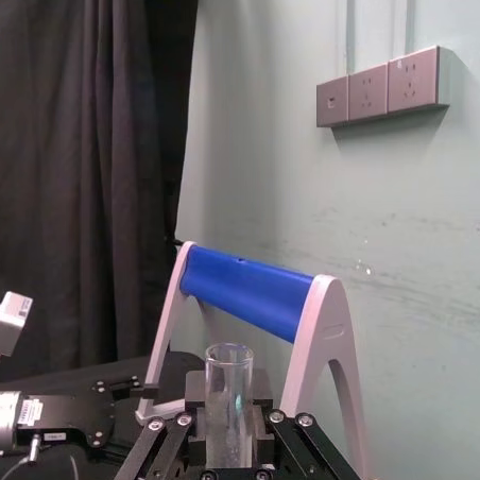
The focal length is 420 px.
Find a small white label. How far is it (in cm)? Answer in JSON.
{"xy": [31, 410], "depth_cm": 43.0}
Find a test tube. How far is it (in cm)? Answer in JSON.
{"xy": [232, 420], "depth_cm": 14.6}
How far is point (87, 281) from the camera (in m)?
1.097
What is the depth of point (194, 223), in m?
1.463
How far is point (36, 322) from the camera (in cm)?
120.8
